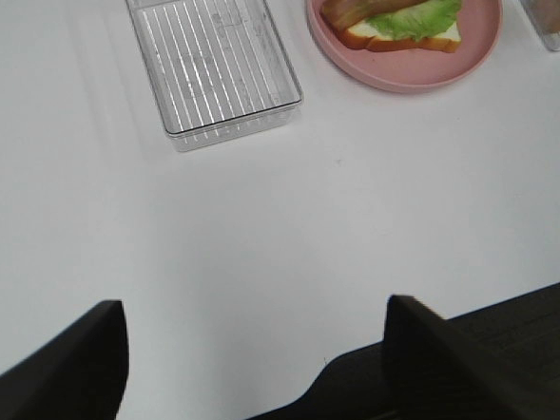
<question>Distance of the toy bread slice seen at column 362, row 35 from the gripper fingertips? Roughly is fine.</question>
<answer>44 cm.</answer>
